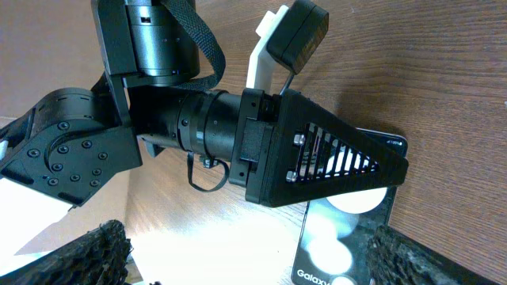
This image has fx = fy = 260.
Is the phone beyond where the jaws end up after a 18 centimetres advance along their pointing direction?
no
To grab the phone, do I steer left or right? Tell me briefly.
That's right.
